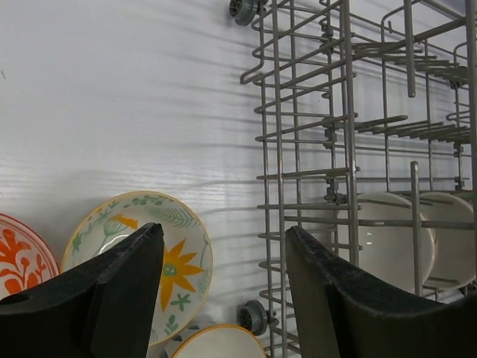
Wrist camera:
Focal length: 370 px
1. I need to know whether the floral bowl seen at (186, 274) is less than 13 centimeters from the hand's fingertips.
A: No
B: Yes
A
2. How far would my fingertips travel in a straight line to get to the white bowl seen at (387, 245)?
A: 14.2 centimeters
B: 6.8 centimeters
C: 3.2 centimeters
D: 29.8 centimeters
D
